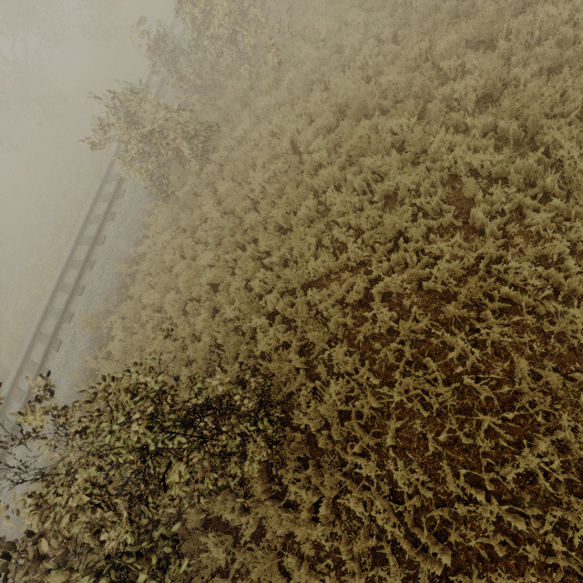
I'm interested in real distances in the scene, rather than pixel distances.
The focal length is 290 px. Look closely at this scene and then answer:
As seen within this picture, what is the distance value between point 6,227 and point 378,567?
91.7ft

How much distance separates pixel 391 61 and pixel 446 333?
24.1 ft

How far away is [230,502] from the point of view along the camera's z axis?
19.1 ft

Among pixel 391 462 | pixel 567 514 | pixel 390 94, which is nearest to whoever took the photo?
pixel 567 514

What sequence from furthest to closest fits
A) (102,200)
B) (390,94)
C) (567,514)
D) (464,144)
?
(102,200) → (390,94) → (464,144) → (567,514)

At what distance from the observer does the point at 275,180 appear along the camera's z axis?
26.8 feet

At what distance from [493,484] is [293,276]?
4858 mm

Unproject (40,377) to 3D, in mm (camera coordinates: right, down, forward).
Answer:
(-2845, 976, 3305)

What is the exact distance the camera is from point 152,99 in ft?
28.3

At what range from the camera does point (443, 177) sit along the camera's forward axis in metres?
5.86

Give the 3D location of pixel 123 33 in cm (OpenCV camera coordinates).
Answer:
(-1101, -1692, 1909)

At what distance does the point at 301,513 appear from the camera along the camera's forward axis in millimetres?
5004

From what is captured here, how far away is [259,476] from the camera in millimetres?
5695

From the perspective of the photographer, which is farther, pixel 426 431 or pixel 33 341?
pixel 33 341

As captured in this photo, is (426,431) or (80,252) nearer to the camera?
(426,431)

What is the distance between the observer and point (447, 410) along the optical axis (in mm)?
4719

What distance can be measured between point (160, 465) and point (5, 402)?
37.6 ft

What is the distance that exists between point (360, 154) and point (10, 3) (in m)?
25.7

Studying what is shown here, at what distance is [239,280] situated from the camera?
24.1 ft

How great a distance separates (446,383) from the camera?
4.84 m

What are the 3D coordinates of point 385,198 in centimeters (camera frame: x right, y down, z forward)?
(212, -210, 655)

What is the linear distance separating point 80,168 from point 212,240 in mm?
13982

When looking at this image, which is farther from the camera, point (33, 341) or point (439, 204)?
point (33, 341)
